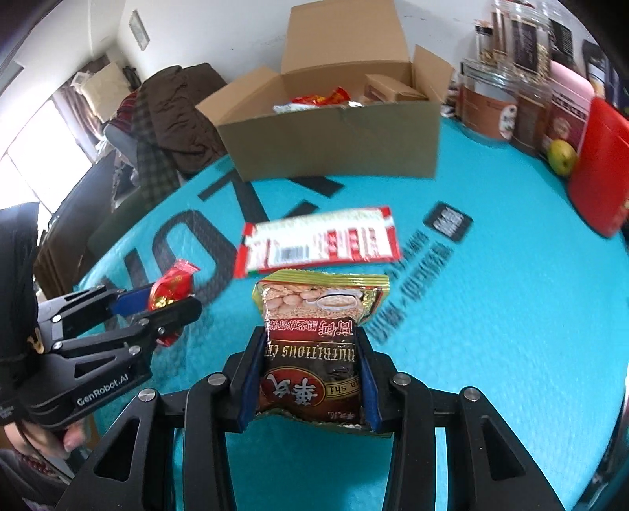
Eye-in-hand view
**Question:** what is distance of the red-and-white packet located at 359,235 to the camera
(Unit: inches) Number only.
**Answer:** 7.4

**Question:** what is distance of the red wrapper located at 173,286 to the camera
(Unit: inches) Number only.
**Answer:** 5.9

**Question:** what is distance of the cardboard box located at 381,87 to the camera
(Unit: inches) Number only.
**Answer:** 9.0

